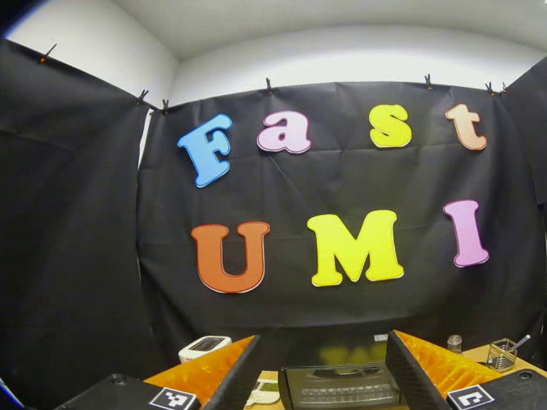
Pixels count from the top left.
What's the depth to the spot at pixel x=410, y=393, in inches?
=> 2.9 inches
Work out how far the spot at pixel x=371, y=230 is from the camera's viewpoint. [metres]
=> 0.864 metres
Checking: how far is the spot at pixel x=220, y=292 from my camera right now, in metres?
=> 0.891 metres
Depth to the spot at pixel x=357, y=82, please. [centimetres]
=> 103.6 centimetres
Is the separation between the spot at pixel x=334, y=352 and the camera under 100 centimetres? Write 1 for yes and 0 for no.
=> 1
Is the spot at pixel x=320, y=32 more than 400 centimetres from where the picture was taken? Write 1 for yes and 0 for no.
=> 0
